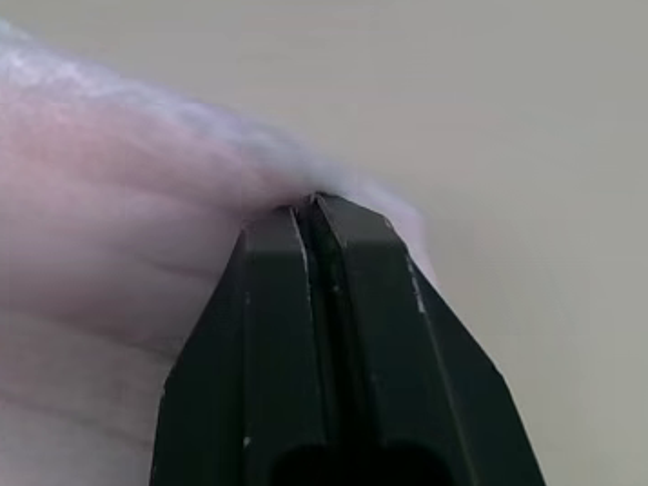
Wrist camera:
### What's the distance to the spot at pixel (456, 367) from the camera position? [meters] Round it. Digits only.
0.07

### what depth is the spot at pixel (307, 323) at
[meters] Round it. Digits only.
0.07

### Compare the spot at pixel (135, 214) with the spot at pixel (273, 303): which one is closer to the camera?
spot at pixel (273, 303)

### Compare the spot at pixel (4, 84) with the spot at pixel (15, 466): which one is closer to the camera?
spot at pixel (15, 466)

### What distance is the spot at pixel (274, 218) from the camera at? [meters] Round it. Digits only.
0.08

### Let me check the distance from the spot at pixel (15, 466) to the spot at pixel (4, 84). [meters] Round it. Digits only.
0.06

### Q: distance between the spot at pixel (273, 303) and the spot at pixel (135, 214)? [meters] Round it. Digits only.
0.04

